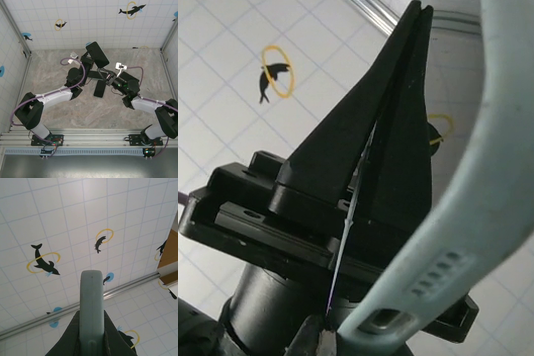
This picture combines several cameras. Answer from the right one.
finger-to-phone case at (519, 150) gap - 7 centimetres
